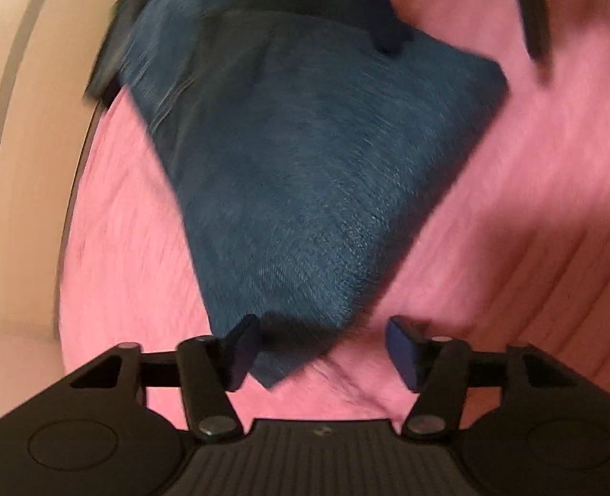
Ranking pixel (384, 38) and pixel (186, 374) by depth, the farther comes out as pixel (384, 38).
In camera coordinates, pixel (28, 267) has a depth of ninety-five centimetres.
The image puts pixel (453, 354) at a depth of nine centimetres.
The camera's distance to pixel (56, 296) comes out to one hundred six centimetres.
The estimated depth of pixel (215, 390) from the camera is eight centimetres.
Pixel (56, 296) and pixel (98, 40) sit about eighty-seven centimetres from each other.
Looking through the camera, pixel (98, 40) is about seventy-one centimetres away.
